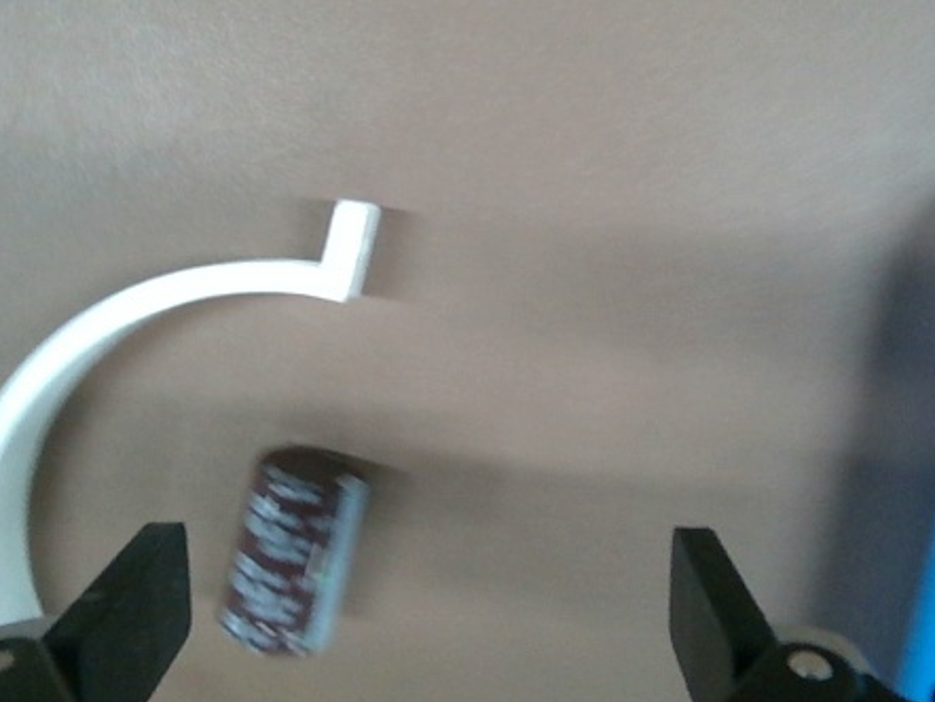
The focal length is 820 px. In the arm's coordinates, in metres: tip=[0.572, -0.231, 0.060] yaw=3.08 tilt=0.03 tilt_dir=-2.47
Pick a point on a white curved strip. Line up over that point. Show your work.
White curved strip: pixel (75, 379)
Where the gripper would land: (440, 460)
Offset right in the image ~ -0.101 m
Offset up in the image ~ 0.027 m
Image right, in the arm's axes = (cos(yaw), sin(yaw)) = (cos(3.08), sin(3.08)) = (-0.998, 0.062)
Image up, in the arm's axes = (-sin(yaw), cos(yaw)) = (-0.062, -0.998)
Move = offset right * image right + offset up * image up = -0.101 * (-0.998, 0.062) + 0.027 * (-0.062, -0.998) = (0.099, -0.033) m
Goal = tip + move = (0.572, -0.231) + (0.099, -0.033) = (0.671, -0.264) m
Length of the move = sqrt(0.099**2 + (-0.033)**2) = 0.104 m
Lined up before the move (within 0.02 m)? 0.104 >= 0.02, so no
